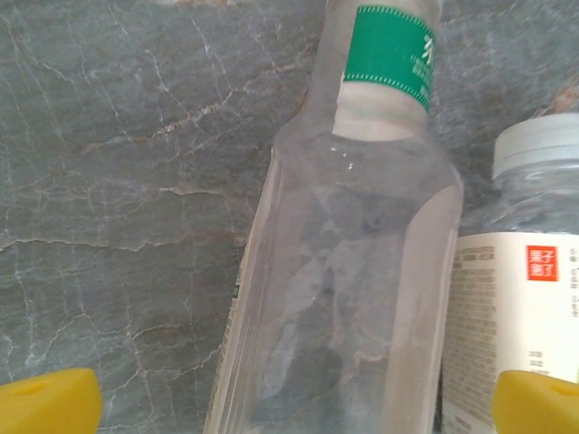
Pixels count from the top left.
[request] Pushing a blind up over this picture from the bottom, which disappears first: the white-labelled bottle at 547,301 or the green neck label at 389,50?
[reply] The white-labelled bottle
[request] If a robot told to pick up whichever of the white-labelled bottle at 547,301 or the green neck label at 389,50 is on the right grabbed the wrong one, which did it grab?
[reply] The green neck label
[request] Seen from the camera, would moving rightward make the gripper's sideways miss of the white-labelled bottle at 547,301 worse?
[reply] No
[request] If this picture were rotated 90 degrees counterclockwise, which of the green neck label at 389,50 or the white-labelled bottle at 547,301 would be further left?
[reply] The green neck label
